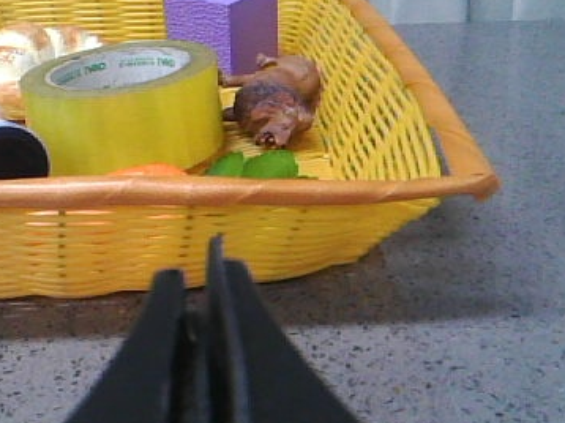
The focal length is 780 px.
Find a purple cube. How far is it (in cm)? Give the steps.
Location: (223, 18)
Opposite edges: (166, 22), (278, 22)
Apparent span = 278 - 166 = 112 px
Actual span ~ 8.1 cm
Depth = focal length * actual span / apparent span = 780 * 8.1 / 112 = 56.4 cm
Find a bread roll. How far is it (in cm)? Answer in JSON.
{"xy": [22, 54], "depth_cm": 49.8}
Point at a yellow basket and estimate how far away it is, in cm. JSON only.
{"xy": [84, 228], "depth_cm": 27.3}
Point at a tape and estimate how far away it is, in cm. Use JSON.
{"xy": [127, 108], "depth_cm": 38.5}
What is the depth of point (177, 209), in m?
0.269
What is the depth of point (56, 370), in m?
0.278
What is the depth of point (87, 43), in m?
0.526
